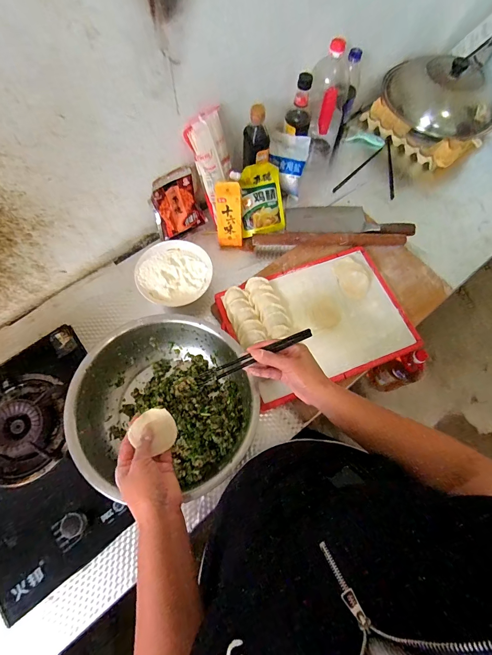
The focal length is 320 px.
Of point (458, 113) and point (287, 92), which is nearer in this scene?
point (287, 92)

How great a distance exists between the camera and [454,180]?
0.924 meters

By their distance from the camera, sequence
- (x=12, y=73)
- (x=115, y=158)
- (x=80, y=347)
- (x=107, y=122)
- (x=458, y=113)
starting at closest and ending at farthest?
(x=12, y=73)
(x=107, y=122)
(x=115, y=158)
(x=80, y=347)
(x=458, y=113)

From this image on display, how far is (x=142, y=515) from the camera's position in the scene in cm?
38.3

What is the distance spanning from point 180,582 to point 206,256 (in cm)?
59.9

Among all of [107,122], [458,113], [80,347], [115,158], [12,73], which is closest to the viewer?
[12,73]

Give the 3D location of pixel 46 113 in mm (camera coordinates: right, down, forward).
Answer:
(-296, -318, 476)

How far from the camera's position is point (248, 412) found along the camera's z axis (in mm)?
607

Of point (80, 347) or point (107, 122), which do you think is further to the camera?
point (80, 347)

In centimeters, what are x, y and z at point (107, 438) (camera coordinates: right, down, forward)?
(-26.5, 21.3, 61.3)

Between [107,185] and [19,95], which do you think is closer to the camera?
[19,95]

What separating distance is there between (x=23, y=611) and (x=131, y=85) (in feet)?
2.903

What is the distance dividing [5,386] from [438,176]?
121.7 cm

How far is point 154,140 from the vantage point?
62.4cm

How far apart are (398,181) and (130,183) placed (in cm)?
74.8

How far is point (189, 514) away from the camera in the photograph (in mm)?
598

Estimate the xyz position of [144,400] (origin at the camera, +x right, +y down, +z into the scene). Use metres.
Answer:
(-0.202, 0.145, 0.640)

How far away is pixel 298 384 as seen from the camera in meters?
0.489

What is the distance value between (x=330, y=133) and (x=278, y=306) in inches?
20.80

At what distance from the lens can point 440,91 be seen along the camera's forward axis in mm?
882

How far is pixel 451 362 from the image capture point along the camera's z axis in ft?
4.954

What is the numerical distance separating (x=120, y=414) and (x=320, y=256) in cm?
57.7

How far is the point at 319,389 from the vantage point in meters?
0.472
